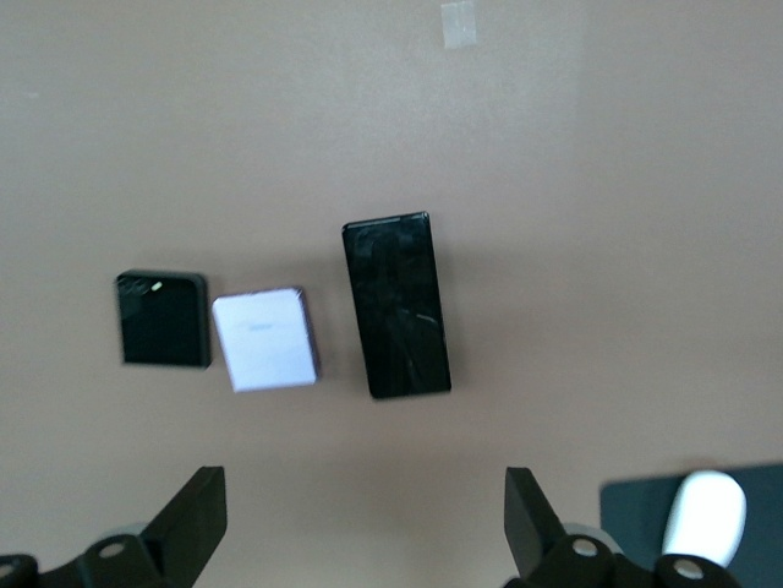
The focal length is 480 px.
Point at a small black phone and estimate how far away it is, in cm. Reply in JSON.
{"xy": [389, 254], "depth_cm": 38.1}
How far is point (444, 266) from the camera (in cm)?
39.9
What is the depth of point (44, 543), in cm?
47.9
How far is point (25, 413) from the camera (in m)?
0.440
